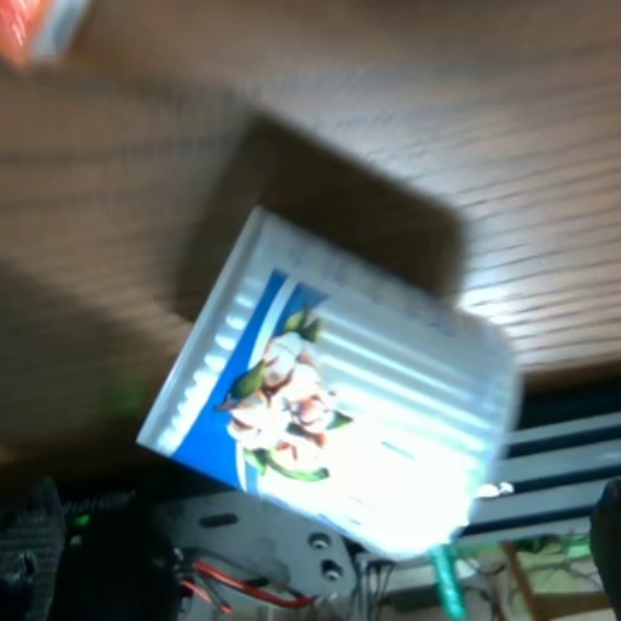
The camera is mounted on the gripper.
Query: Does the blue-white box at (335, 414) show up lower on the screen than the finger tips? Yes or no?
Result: no
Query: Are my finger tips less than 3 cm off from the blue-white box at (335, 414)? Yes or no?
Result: no
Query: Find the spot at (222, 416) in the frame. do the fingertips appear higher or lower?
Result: lower
